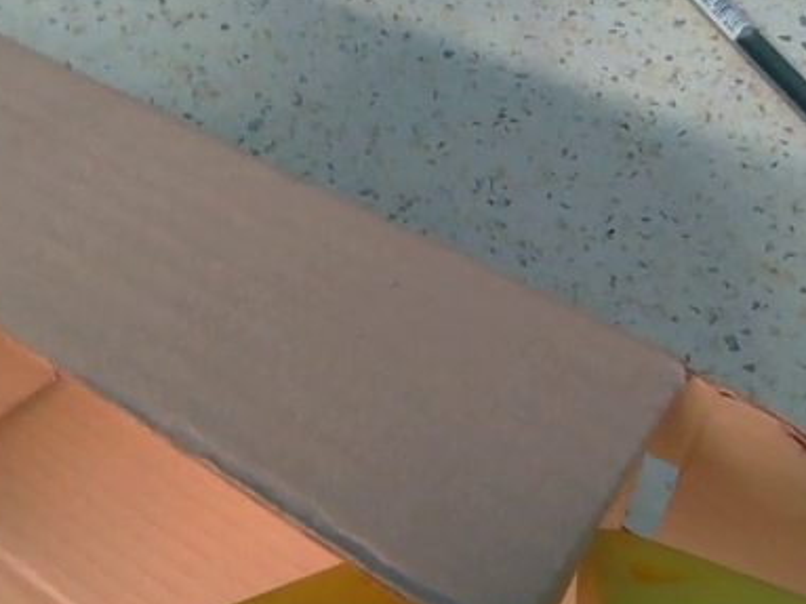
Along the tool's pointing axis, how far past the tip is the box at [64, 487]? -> In the pointing direction, the distance still to close between the jaws and the box at [64, 487] is 6.9cm.
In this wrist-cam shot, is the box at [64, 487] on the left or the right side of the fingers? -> Measured against the claw, the box at [64, 487] lies left.
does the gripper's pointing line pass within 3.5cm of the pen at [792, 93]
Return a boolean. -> False
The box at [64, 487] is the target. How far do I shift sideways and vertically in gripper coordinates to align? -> Aligning the claw with the box at [64, 487] in the gripper's frame takes 9.9cm left and 5.0cm down.
